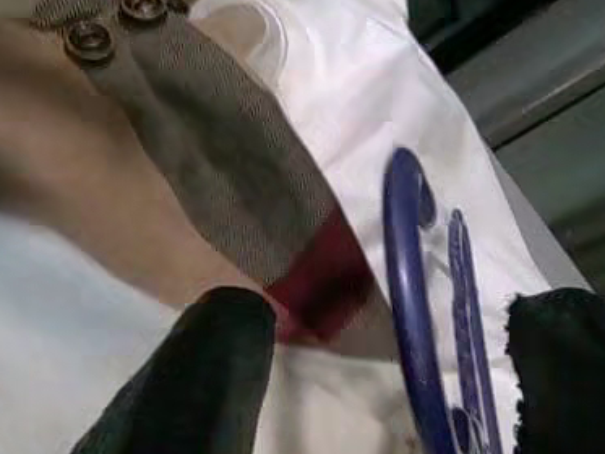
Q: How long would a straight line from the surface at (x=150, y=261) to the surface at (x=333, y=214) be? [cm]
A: 4cm
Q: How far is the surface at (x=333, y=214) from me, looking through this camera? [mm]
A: 151mm
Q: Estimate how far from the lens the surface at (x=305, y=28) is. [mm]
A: 275mm
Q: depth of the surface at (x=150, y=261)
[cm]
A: 13cm
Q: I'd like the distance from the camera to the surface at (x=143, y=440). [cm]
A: 7cm
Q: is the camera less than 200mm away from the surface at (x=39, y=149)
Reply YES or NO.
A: YES
